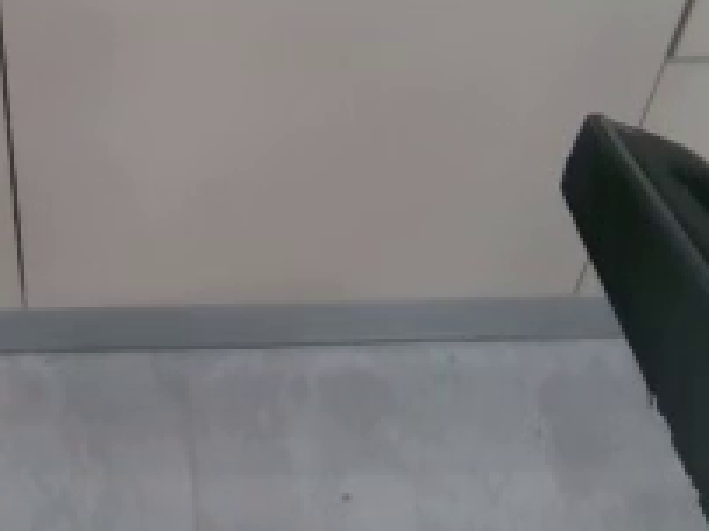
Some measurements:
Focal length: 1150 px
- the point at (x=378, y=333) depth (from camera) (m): 1.02
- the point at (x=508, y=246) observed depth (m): 0.90
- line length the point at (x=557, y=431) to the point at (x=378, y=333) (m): 0.16
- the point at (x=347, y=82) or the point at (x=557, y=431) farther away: point at (x=557, y=431)
